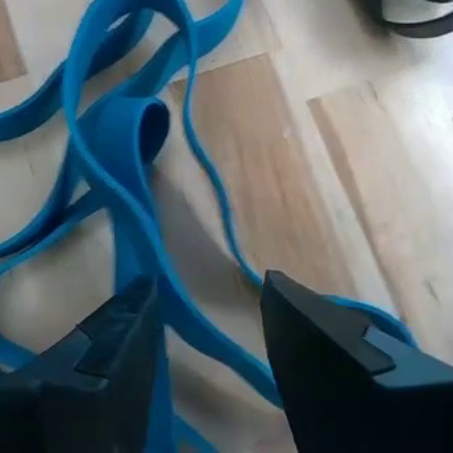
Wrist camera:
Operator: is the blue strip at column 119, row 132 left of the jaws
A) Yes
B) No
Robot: A) Yes
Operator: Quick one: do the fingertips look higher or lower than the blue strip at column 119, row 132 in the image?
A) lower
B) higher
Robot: A) lower
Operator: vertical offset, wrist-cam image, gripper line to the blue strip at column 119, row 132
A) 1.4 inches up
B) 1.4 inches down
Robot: A) 1.4 inches up
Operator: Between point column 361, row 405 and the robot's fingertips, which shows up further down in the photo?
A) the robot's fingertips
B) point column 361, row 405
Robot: B) point column 361, row 405
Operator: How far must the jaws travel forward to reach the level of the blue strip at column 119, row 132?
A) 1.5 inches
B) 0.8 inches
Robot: B) 0.8 inches
